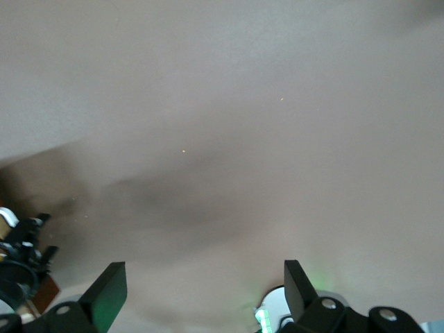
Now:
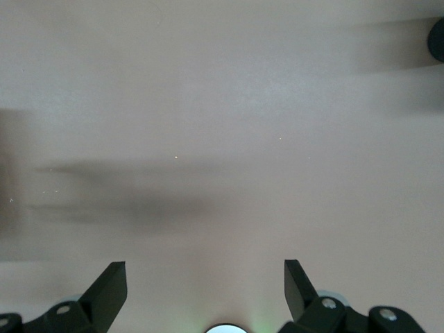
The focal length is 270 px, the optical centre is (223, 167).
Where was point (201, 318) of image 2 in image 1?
[256, 287]
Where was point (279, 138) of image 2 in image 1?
[281, 99]
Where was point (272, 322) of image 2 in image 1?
[324, 272]
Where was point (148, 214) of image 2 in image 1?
[177, 211]
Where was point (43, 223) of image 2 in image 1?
[86, 246]
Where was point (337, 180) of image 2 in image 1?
[353, 123]
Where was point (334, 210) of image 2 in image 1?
[357, 154]
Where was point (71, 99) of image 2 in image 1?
[64, 128]
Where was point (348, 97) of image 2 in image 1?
[344, 30]
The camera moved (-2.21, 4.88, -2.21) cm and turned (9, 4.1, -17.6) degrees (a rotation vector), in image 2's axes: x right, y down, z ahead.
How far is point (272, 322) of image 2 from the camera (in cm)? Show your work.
Match in image 1: (324, 272)
Lens distortion: small
With the camera's turn undone = (324, 272) rotated by (-9, -4.1, 17.6) degrees = (265, 346)
Shift in y = 346 − 322 = 24 px
Pixels from centre = 346 − 167 = 179 px
Depth = (focal length × move down − pixels from centre × move ahead) / shift = (270 × 4.88 − 179 × (-2.21)) / 24 = (1317.6 − (-395.59)) / 24 = 1713.19 / 24 = 71.4 cm
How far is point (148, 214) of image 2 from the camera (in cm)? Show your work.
Match in image 1: (177, 211)
Lens distortion: small
With the camera's turn undone = (177, 211) rotated by (-9, -4.1, 17.6) degrees = (137, 236)
Shift in y = 236 − 214 = 22 px
Pixels from centre = 236 − 167 = 69 px
Depth = (focal length × move down − pixels from centre × move ahead) / shift = (270 × 4.88 − 69 × (-2.21)) / 22 = (1317.6 − (-152.49)) / 22 = 1470.09 / 22 = 66.8 cm
